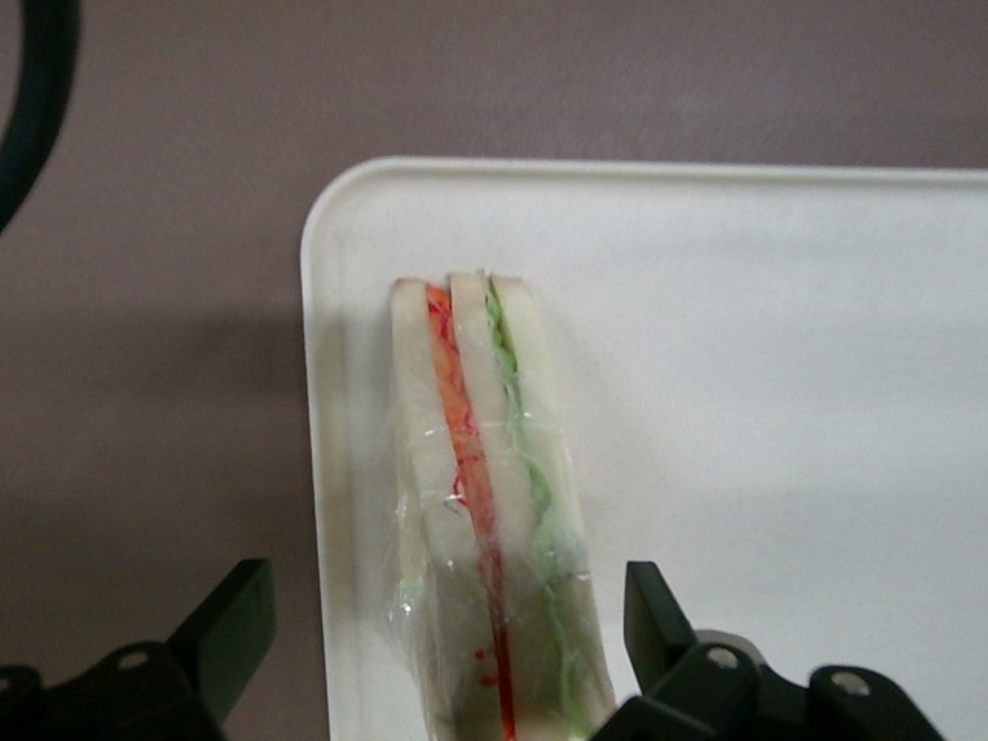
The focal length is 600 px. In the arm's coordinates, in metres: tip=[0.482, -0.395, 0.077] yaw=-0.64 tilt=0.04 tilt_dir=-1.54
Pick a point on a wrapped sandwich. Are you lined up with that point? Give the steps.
Wrapped sandwich: at (490, 510)
Going straight down, the gripper lands at: (453, 570)
Offset right in the picture ~ 0.009 m
Offset up in the picture ~ 0.016 m
Picture right, in the arm's axes = (cos(yaw), sin(yaw)) = (cos(-0.64), sin(-0.64)) = (0.802, -0.597)
Picture up, in the arm's axes = (-sin(yaw), cos(yaw)) = (0.597, 0.802)
Move = offset right * picture right + offset up * picture up = 0.009 * (0.802, -0.597) + 0.016 * (0.597, 0.802) = (0.017, 0.007) m
Goal = tip + move = (0.482, -0.395) + (0.017, 0.007) = (0.499, -0.388) m
Length of the move = sqrt(0.017**2 + 0.007**2) = 0.018 m
Lined up (within 0.02 m)? 0.018 < 0.02, so yes
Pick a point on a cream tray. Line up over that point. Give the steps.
Cream tray: at (771, 403)
Going straight down, the gripper lands at: (453, 570)
Offset right in the picture ~ 0.120 m
Offset up in the picture ~ 0.027 m
Picture right, in the arm's axes = (cos(yaw), sin(yaw)) = (cos(-0.64), sin(-0.64)) = (0.802, -0.597)
Picture up, in the arm's axes = (-sin(yaw), cos(yaw)) = (0.597, 0.802)
Move = offset right * picture right + offset up * picture up = 0.120 * (0.802, -0.597) + 0.027 * (0.597, 0.802) = (0.112, -0.050) m
Goal = tip + move = (0.482, -0.395) + (0.112, -0.050) = (0.594, -0.445) m
Length of the move = sqrt(0.112**2 + (-0.050)**2) = 0.123 m
Already lined up (within 0.02 m)? 0.123 >= 0.02, so no
